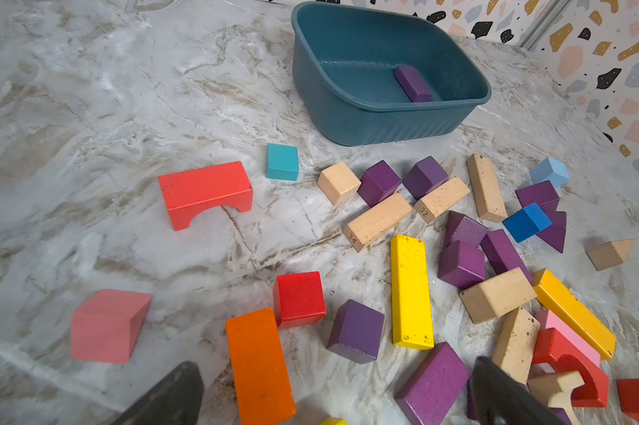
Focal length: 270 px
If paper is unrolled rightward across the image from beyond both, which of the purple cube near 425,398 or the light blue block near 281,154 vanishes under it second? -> The purple cube.
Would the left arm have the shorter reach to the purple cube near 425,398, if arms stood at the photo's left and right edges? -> No.
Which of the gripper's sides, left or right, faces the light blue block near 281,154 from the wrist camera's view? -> Left.
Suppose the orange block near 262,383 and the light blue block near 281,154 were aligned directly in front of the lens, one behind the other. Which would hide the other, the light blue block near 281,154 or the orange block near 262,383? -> The orange block.
